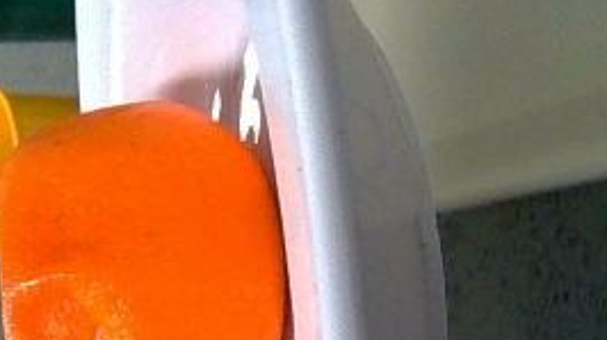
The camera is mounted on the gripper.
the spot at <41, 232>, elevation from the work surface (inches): 5.1
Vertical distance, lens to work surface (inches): 6.7
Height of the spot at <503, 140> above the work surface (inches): 0.0
